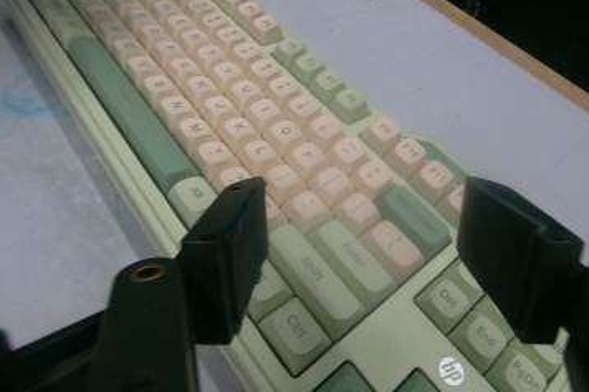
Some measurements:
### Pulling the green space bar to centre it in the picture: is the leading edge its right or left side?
right

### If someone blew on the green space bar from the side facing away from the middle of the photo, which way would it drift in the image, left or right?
right

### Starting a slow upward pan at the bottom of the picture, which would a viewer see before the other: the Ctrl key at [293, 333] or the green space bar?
the Ctrl key

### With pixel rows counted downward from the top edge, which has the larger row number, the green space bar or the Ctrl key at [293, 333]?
the Ctrl key

